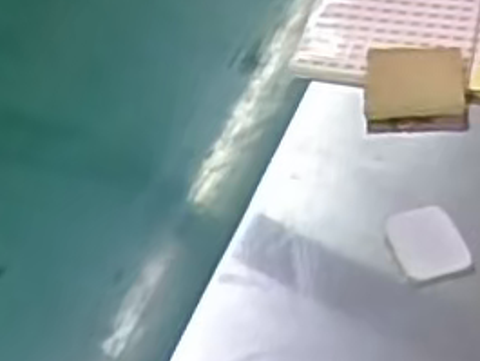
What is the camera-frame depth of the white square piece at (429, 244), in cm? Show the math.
Edge pixels: (392, 253), (462, 235)
Actual size across the view ≈ 3.8 cm
Size in pixels = sqrt((462 - 392)^2 + (253 - 235)^2) = 72 px
Focal length ≈ 1080 px
Depth = focal length * actual size / size in pixels = 1080 * 3.8 / 72 = 57.0 cm
